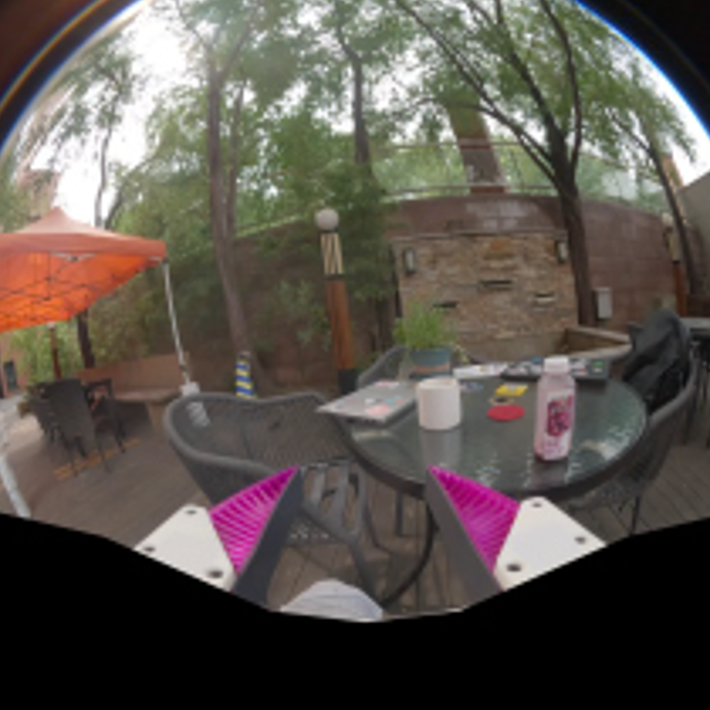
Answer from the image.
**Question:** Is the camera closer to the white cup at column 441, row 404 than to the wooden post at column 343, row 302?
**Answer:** yep

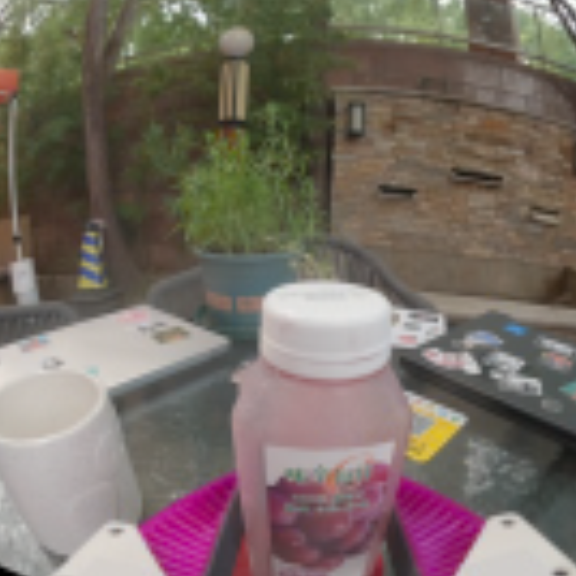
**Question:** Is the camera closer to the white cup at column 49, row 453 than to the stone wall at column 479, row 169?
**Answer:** yep

